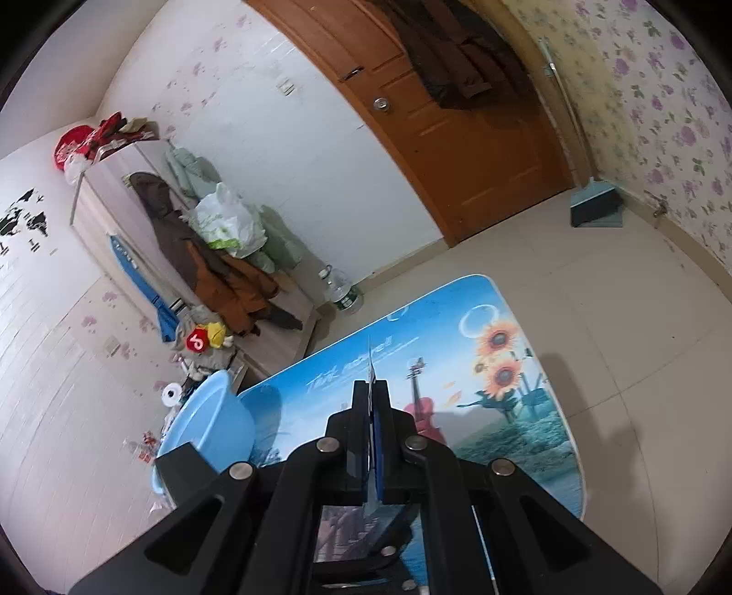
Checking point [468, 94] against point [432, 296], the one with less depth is point [432, 296].
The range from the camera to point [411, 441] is 7.9 cm.
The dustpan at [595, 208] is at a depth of 88.3 cm.
